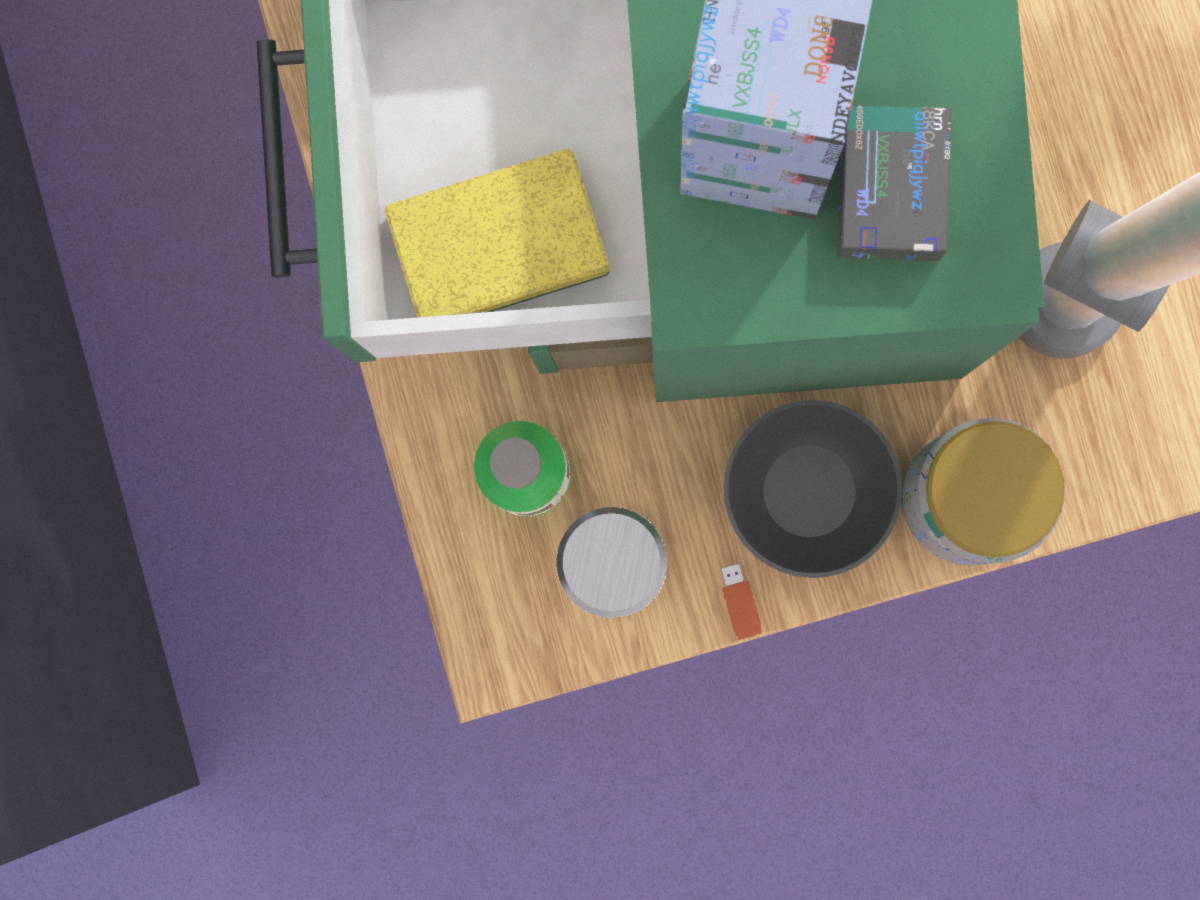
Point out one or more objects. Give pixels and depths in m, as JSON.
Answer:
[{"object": "jar", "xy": [984, 493], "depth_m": 1.291}, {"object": "sponge", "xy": [498, 238], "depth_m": 1.246}]

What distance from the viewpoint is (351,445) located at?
7.124 ft

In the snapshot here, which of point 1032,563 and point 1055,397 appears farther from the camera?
point 1032,563

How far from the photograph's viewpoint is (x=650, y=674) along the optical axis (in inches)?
84.53

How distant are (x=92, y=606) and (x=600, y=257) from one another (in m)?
0.871

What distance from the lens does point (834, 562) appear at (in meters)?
1.387

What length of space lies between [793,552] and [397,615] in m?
0.833

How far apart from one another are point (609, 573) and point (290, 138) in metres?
1.030

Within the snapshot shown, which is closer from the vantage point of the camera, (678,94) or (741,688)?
(678,94)

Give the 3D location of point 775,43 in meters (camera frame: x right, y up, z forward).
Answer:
(0.076, 0.175, 0.939)

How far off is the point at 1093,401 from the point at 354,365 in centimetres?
95.2

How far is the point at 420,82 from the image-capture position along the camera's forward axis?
50.36 inches

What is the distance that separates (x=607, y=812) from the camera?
213.9 centimetres

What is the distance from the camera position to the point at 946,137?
1.094 meters

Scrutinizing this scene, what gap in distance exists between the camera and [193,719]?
2.158 meters

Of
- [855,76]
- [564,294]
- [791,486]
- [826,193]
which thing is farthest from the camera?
[791,486]

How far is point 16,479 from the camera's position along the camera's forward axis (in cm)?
182.0

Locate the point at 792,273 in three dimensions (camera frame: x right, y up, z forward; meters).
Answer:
(0.100, 0.091, 1.126)
